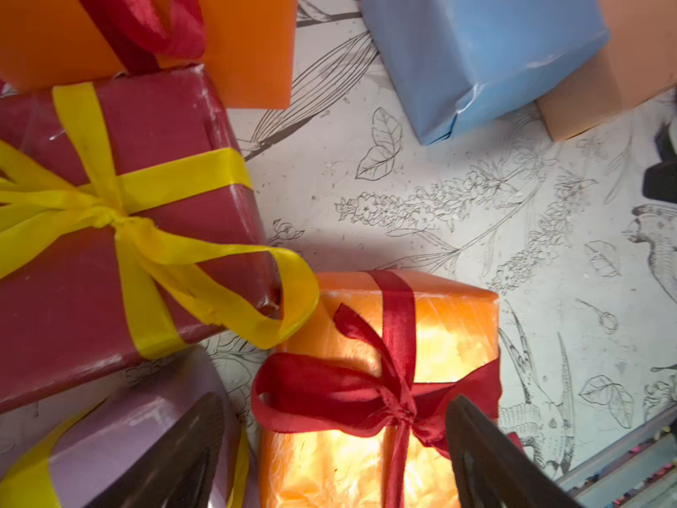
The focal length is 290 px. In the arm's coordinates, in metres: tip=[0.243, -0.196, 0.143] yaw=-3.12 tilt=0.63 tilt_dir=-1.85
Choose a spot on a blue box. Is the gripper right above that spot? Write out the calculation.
Blue box: at (473, 57)
Going straight down, the gripper lands at: (317, 372)
Gap right in the image ≈ 0.101 m
Gap up in the image ≈ 0.176 m
Image right, in the arm's axes = (cos(yaw), sin(yaw)) = (cos(-3.12), sin(-3.12)) = (-1.000, -0.022)
Image up, in the arm's axes = (-sin(yaw), cos(yaw)) = (0.022, -1.000)
Move = gap right * image right + gap up * image up = 0.101 * (-1.000, -0.022) + 0.176 * (0.022, -1.000) = (-0.097, -0.178) m
Goal = tip + move = (0.243, -0.196) + (-0.097, -0.178) = (0.146, -0.374) m
Distance to move = sqrt((-0.097)^2 + (-0.178)^2) = 0.203 m
Lined up (within 0.02 m)? 0.203 >= 0.02, so no
